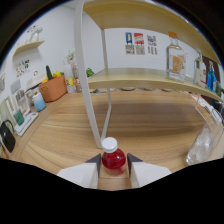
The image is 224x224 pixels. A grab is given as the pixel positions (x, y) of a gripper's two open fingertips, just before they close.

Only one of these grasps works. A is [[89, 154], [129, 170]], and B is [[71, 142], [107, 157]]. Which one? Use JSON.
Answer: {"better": "A", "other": "finger_hits_object"}

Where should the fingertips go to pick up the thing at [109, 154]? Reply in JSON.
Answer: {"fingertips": [[90, 151], [133, 167]]}

